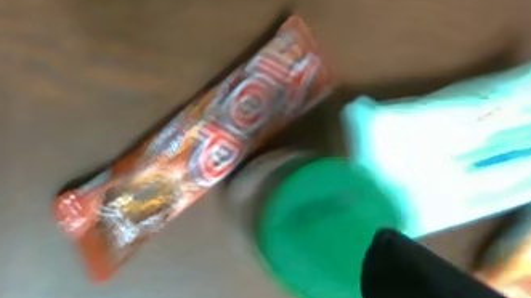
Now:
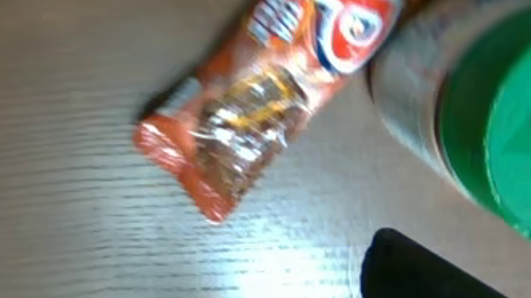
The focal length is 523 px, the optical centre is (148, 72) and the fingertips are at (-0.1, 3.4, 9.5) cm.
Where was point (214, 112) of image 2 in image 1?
[113, 198]
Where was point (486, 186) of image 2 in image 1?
[265, 248]
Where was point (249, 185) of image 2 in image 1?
[128, 256]
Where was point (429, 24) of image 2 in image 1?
[259, 160]
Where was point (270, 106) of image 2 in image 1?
[151, 201]
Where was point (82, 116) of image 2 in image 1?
[18, 184]
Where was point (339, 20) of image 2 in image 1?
[207, 149]
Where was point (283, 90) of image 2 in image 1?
[161, 191]
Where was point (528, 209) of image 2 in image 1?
[287, 267]
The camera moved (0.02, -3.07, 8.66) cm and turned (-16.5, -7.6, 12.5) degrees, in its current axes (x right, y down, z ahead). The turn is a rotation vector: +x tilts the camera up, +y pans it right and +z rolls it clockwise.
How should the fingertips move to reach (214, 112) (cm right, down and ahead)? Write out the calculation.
Same point in image 1: (113, 198)
Lens distortion: small
Without the rotation = (113, 198) rotated by (16.5, 7.6, -12.5) degrees = (194, 43)
Disparity in y = 43 - 112 = -69 px
Pixels from centre = 43 - 72 = -29 px
Depth = (focal length × move down - pixels from centre × move ahead) / disparity = (523 × (-3.07) - (-29) × 8.66) / (-69) = (-1605.61 - (-251.14)) / (-69) = -1354.47 / (-69) = 19.6 cm
Right of the camera = (x - centre x) × depth / focal length = (214 - 148) × 19.6 / 523 = 2.5 cm
Down from the camera = (y - centre y) × depth / focal length = (112 - 72) × 19.6 / 523 = 1.5 cm
From the fingertips = (right, down, depth) - fingertips = (2.5, 1.5, 19.6) - (-0.1, 3.4, 9.5) = (2.6, -1.9, 10.1) cm
Would closing now pinch that exact spot? no
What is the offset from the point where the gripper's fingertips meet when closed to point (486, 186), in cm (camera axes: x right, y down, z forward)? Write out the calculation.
Same point in image 1: (265, 248)
Lens distortion: small
Without the rotation = (265, 248) rotated by (16.5, 7.6, -12.5) degrees = (353, 60)
Disparity in x = 353 - 486 = -133 px
Pixels from centre = 353 - 148 = 205 px
Depth = (focal length × move right - pixels from centre × move ahead) / disparity = (523 × 0.02 - 205 × 8.66) / (-133) = (10.46 - 1775.3) / (-133) = -1764.84 / (-133) = 13.3 cm
Right of the camera = (x - centre x) × depth / focal length = (486 - 148) × 13.3 / 523 = 8.6 cm
Down from the camera = (y - centre y) × depth / focal length = (186 - 72) × 13.3 / 523 = 2.9 cm
From the fingertips = (right, down, depth) - fingertips = (8.6, 2.9, 13.3) - (-0.1, 3.4, 9.5) = (8.7, -0.5, 3.8) cm
Would closing now pinch that exact spot? no
